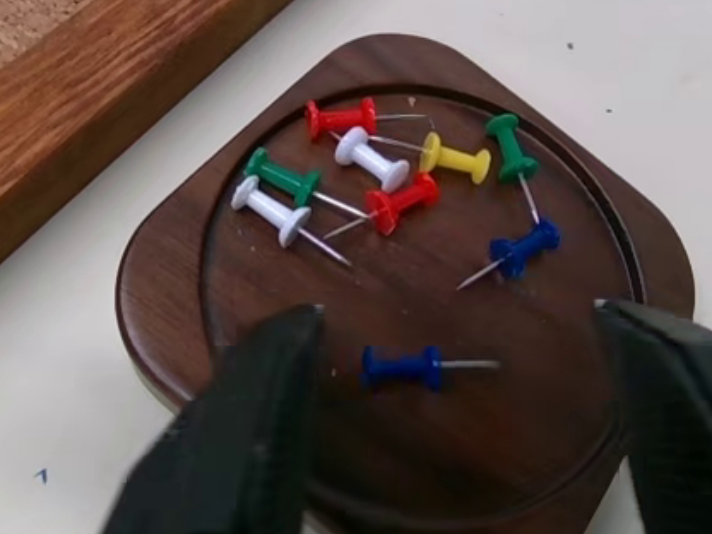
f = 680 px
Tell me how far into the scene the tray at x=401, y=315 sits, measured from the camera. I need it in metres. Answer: About 0.124 m
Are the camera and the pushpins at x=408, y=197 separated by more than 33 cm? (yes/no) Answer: No
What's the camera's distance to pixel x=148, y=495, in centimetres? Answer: About 6.5 cm
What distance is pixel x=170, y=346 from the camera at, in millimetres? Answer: About 111 mm
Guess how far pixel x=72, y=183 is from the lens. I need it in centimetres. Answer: About 12.4 cm
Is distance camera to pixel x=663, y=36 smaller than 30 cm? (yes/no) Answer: Yes
